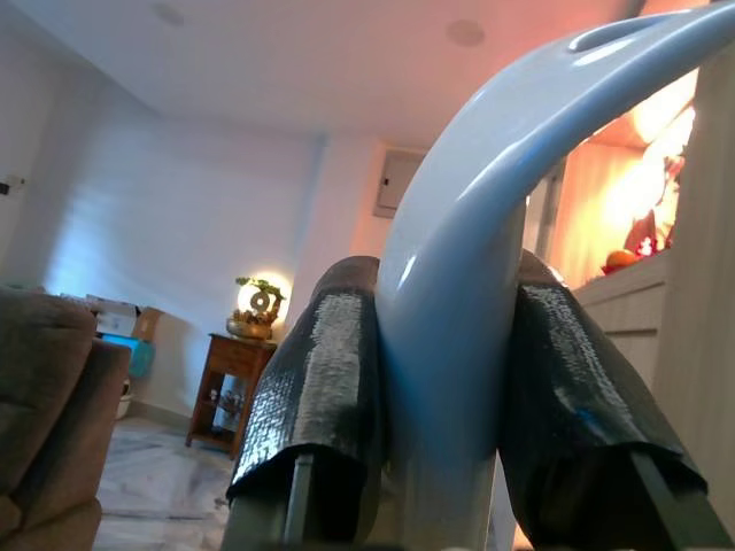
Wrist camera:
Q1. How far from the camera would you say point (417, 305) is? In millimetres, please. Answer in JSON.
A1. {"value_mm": 63}

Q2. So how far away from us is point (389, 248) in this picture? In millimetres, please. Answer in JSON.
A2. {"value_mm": 71}

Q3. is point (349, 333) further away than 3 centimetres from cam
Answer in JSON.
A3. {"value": true}

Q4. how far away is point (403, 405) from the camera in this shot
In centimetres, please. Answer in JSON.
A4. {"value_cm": 7}

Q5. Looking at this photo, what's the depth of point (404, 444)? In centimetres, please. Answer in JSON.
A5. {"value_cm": 7}

